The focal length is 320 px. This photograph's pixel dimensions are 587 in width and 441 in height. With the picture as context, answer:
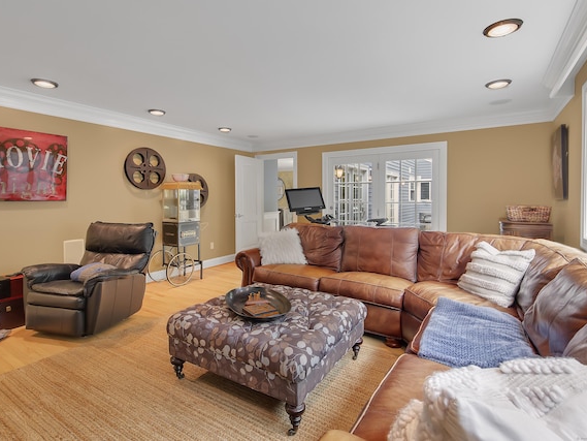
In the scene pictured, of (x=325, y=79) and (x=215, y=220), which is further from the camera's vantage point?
(x=215, y=220)

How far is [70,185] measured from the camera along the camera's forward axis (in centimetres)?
376

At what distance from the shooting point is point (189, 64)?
2636mm

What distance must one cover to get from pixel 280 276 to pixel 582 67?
3.04m

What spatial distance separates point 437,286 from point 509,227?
1671mm

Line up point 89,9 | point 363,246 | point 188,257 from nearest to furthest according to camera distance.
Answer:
point 89,9, point 363,246, point 188,257

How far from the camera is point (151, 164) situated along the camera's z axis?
460 cm

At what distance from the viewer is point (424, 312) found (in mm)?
2370

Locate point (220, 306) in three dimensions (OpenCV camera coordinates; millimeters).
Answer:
(-515, 600, 2255)

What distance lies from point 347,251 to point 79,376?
8.23 feet

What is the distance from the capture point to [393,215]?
5178 millimetres

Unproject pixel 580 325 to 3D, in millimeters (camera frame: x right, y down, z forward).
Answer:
(1104, 405, 1286)

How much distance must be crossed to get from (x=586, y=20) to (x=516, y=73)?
1022 mm

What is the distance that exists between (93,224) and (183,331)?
2188 mm

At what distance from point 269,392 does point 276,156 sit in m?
5.02

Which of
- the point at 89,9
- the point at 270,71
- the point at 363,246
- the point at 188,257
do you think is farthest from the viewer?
the point at 188,257

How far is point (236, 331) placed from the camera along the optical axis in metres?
1.85

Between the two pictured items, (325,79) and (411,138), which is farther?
(411,138)

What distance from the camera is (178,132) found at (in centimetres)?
497

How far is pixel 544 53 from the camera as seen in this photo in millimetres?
2565

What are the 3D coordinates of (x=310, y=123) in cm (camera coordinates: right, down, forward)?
(24, -142, 474)

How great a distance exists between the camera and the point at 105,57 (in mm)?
2471
